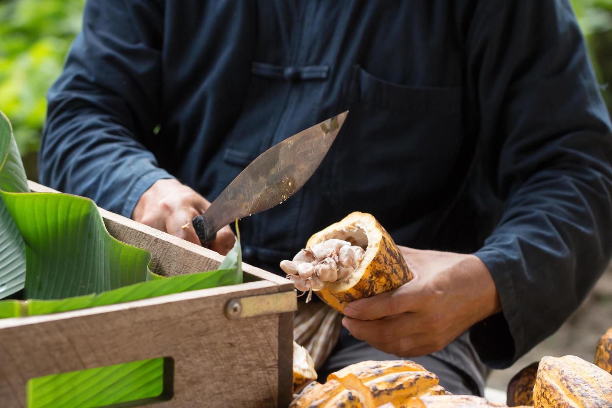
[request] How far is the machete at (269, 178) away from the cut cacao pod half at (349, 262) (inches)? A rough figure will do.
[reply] 5 inches
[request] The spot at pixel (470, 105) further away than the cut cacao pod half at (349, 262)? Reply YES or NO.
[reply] YES
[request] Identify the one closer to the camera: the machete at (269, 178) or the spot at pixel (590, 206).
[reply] the machete at (269, 178)
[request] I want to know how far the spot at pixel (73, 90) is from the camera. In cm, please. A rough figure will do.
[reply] 143 centimeters
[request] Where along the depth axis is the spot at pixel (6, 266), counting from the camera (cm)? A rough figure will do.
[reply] 97 centimeters
